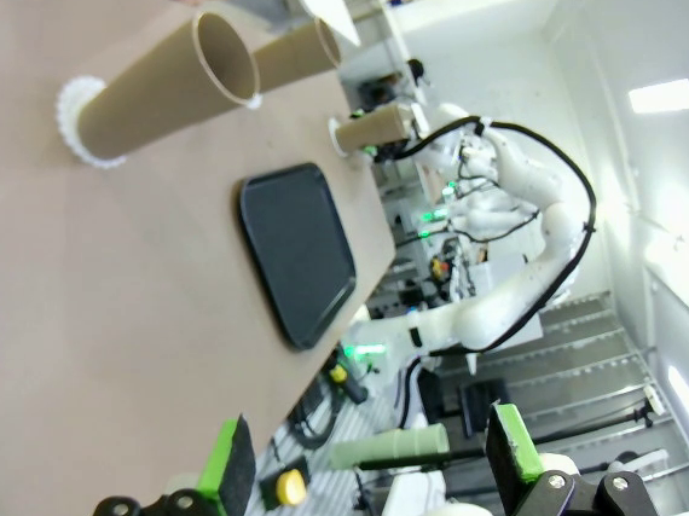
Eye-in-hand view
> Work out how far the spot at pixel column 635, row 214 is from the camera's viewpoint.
about 391.3 centimetres
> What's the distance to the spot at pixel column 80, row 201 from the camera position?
about 33.6 centimetres
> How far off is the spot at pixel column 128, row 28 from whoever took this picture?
about 42.5 centimetres
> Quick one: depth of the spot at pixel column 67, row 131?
about 33.0 centimetres
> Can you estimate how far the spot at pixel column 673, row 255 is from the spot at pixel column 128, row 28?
about 437.9 centimetres
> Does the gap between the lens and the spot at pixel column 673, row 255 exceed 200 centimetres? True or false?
true
